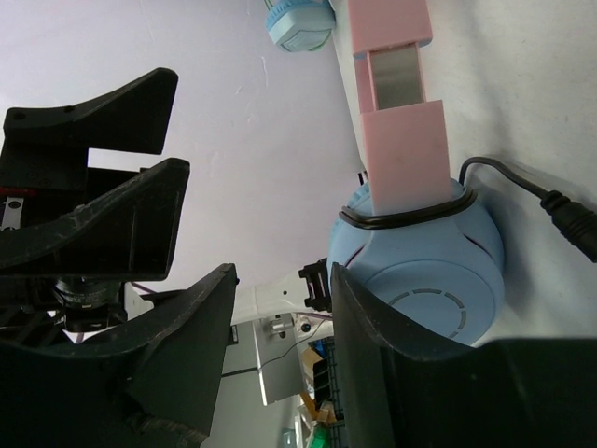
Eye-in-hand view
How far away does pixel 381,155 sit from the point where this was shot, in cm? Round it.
13cm
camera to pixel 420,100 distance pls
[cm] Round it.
13cm
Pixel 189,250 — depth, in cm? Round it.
93cm
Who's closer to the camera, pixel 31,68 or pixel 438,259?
pixel 438,259
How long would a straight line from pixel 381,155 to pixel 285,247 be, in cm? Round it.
81cm
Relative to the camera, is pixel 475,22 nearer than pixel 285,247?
yes
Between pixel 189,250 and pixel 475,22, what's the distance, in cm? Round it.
88cm
